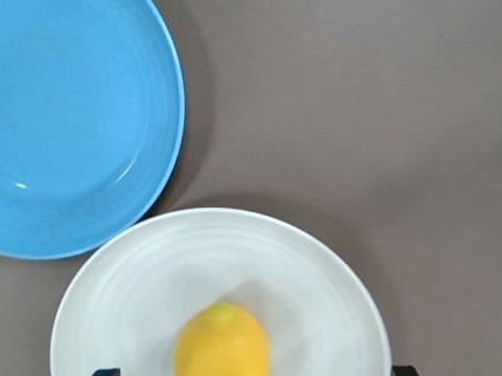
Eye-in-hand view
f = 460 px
What's the distance between the gripper's fingertips and the lemon in centimetres? Use a full sentence.
From the end effector fingertips to the lemon it is 10 centimetres.
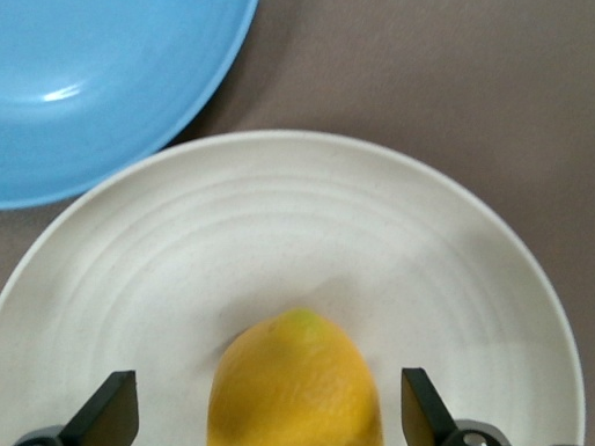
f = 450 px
What's the distance between the gripper's fingertips and the lemon in centimetres? Use a full sentence.
From the end effector fingertips to the lemon it is 3 centimetres.
